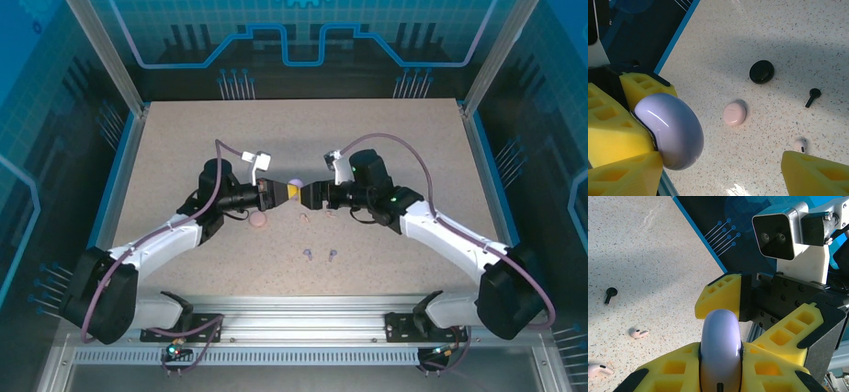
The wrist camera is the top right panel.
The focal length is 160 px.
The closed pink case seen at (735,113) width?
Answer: I'd put it at 47 millimetres.
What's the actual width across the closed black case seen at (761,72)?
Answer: I'd put it at 47 millimetres.
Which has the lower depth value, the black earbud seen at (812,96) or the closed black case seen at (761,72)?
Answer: The black earbud, by the look of it.
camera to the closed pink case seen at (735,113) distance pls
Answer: Close to 310 millimetres.
